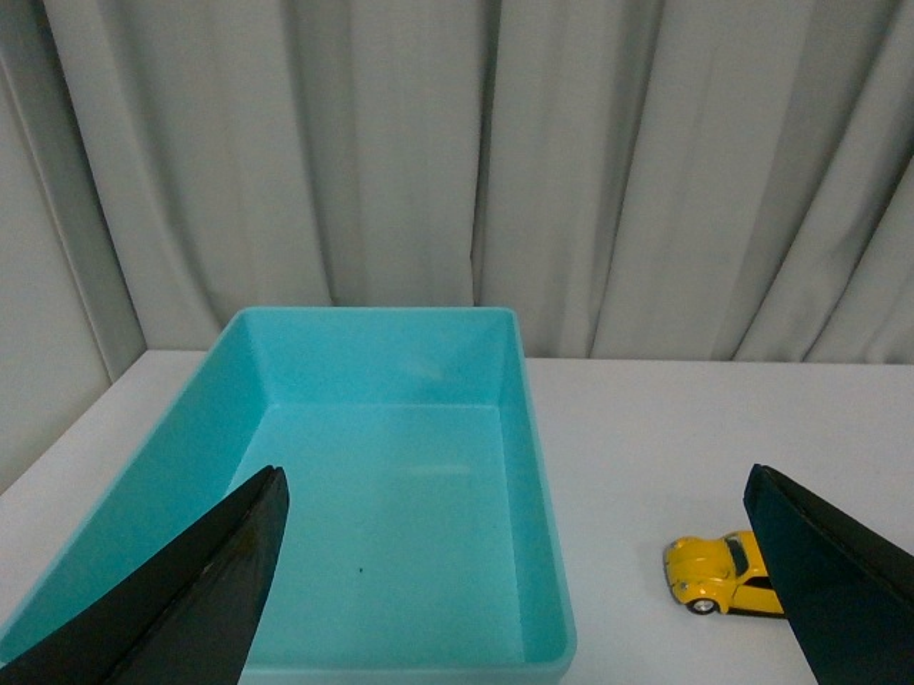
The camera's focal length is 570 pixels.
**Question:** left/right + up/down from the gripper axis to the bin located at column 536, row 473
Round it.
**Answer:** right: 4 cm, then down: 15 cm

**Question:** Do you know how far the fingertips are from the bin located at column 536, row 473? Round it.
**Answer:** 22 cm

